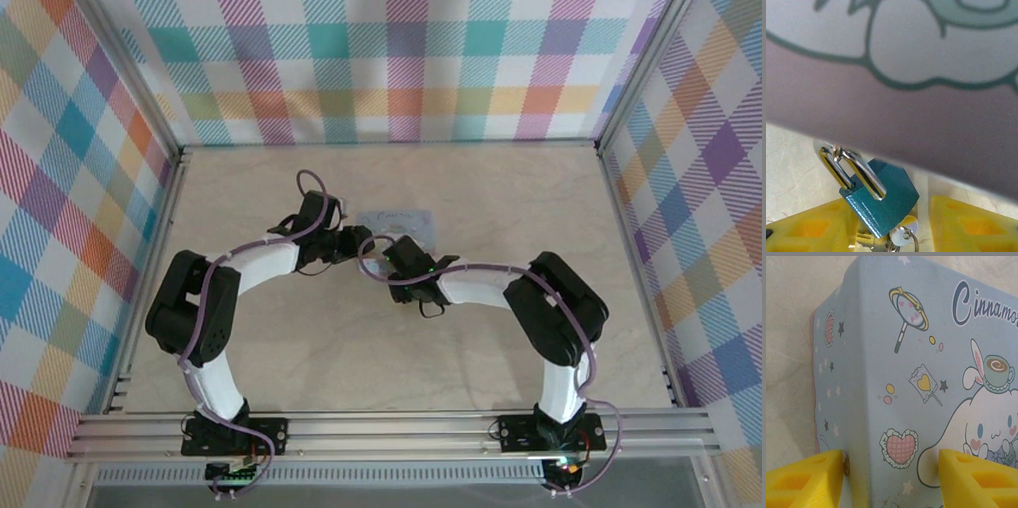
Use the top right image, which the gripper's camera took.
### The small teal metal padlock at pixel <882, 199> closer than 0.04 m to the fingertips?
Yes

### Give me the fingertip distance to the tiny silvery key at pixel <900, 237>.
About 1.3 cm straight-line.

